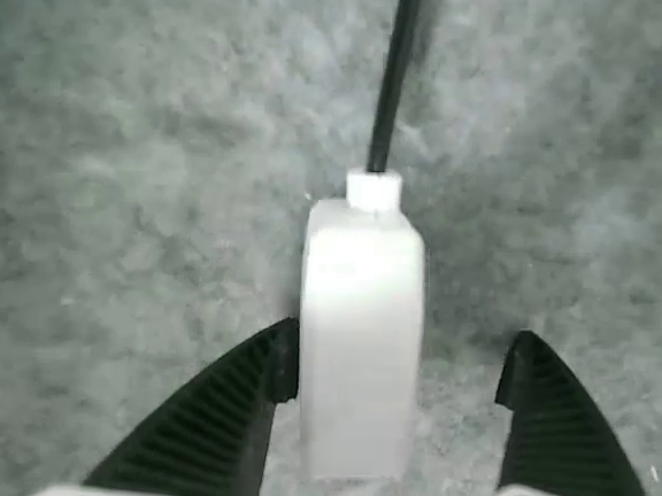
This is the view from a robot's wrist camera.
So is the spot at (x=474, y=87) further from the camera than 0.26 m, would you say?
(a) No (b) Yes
(a)

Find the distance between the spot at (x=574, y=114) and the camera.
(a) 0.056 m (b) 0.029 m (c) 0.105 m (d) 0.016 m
(c)

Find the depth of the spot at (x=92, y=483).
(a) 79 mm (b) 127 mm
(a)

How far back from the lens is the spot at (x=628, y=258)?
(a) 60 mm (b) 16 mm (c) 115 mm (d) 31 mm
(c)

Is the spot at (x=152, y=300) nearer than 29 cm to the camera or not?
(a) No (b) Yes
(b)

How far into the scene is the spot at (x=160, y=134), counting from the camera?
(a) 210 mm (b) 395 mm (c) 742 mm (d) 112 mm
(d)

